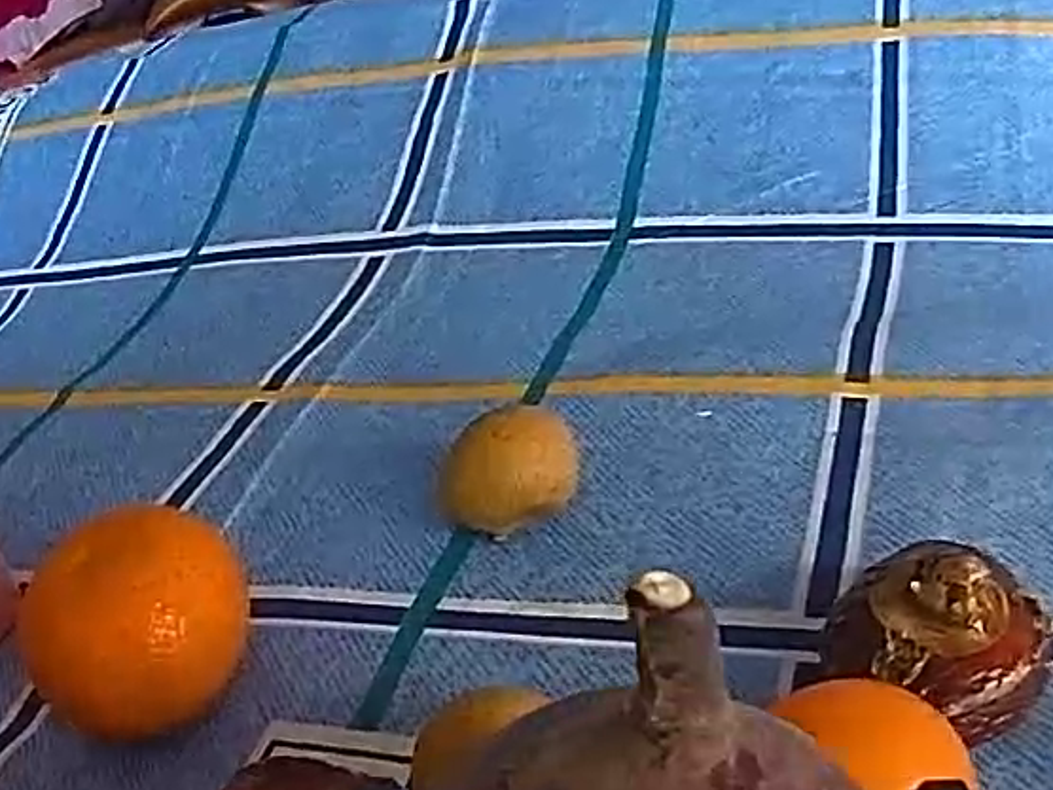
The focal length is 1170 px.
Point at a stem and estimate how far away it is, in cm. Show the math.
Position in the image: (673, 673)
Endpoints: (665, 572), (687, 724)
Span in pixels = √((687 − 665)² + (724 − 572)²) = 154 px
True span ≈ 1.5 cm
Distance = focal length × true span ÷ span in pixels = 1170 × 1.5 ÷ 154 = 11.4 cm
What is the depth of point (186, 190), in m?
0.393
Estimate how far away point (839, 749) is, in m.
0.149
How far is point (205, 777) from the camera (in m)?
0.196
